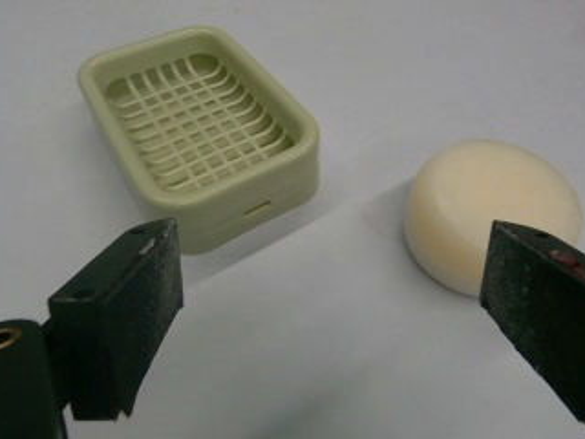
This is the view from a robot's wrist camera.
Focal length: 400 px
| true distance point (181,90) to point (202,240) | 98 millimeters |
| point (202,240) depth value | 171 millimeters |
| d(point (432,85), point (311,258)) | 153 millimeters |
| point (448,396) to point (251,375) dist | 73 millimeters |
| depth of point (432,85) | 255 millimeters |
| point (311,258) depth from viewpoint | 178 millimeters |
